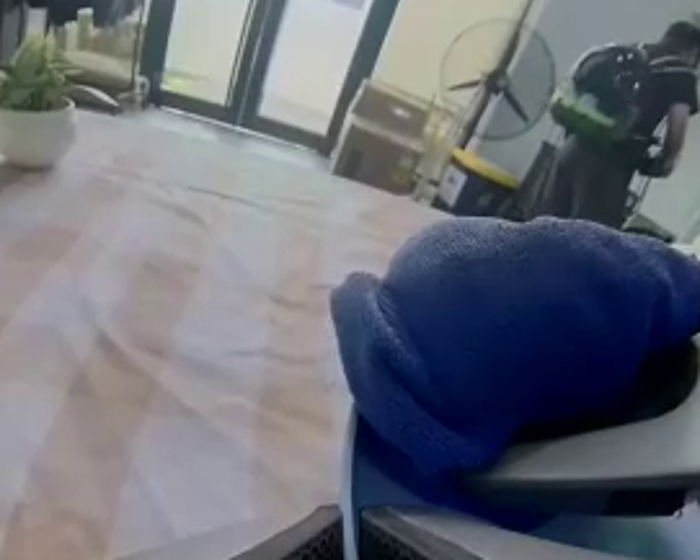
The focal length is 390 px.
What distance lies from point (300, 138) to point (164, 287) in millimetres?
3130

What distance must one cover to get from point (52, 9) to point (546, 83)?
3.357 meters

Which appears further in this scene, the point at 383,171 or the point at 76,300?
the point at 383,171

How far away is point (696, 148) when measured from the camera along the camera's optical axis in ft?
9.080

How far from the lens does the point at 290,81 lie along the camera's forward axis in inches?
112.05

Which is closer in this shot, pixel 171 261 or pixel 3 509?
pixel 3 509

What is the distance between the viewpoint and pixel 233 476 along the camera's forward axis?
0.399 ft

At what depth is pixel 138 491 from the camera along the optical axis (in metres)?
0.106

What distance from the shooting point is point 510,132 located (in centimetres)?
262.2

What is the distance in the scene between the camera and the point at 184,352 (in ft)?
0.516

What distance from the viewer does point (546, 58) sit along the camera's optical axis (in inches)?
92.09

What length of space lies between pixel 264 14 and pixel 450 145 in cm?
164.9

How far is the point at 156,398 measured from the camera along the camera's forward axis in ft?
0.441

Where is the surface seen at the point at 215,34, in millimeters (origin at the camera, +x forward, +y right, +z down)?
(2634, -988, -1852)

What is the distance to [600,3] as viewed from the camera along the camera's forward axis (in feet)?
7.474

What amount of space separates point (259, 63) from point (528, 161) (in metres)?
2.131

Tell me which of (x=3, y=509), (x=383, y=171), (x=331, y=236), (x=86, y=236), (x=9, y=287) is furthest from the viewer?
(x=383, y=171)

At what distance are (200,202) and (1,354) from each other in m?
0.172

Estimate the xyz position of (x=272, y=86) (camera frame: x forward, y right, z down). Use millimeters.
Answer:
(2860, -586, -1497)

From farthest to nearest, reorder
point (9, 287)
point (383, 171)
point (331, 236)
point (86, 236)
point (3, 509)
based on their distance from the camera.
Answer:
point (383, 171)
point (331, 236)
point (86, 236)
point (9, 287)
point (3, 509)

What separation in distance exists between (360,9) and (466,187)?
154.0 centimetres

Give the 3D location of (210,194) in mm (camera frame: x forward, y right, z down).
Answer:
(282, -103, -65)

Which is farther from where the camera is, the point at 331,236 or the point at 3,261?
the point at 331,236
